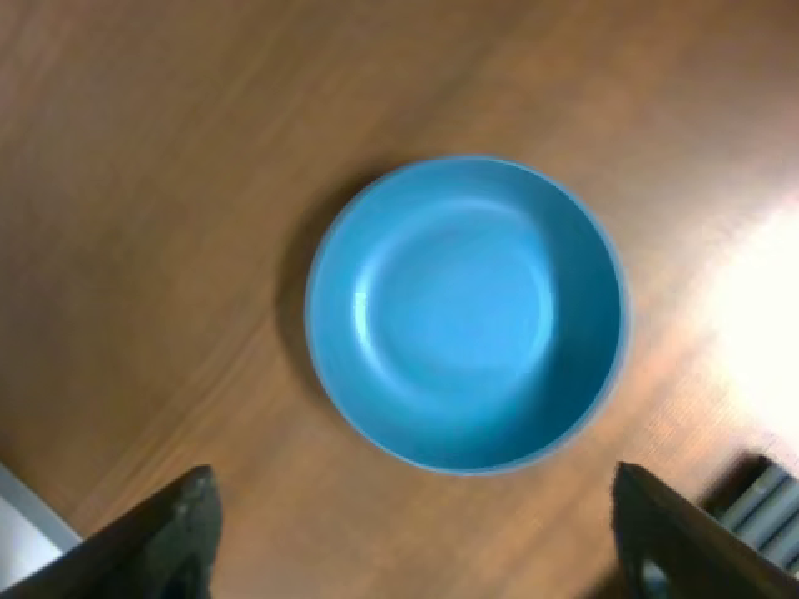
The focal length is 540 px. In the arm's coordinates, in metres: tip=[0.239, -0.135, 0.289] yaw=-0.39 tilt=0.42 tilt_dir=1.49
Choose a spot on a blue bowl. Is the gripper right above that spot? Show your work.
Blue bowl: at (466, 301)
Spot straight below the gripper: (462, 333)
Error right in the image ≈ 0.003 m
Error up in the image ≈ 0.023 m
Image right, in the arm's axes = (cos(yaw), sin(yaw)) = (cos(-0.39), sin(-0.39)) = (0.925, -0.380)
Image up, in the arm's axes = (-sin(yaw), cos(yaw)) = (0.380, 0.925)
Move = error right × image right + error up × image up = 0.003 × (0.925, -0.380) + 0.023 × (0.380, 0.925) = (0.012, 0.020) m
New position = tip + move = (0.239, -0.135) + (0.012, 0.020) = (0.251, -0.115) m
Distance to move = √(0.012² + 0.020²) = 0.023 m
Lined up (within 0.02 m)? 0.023 ≥ 0.02, so no
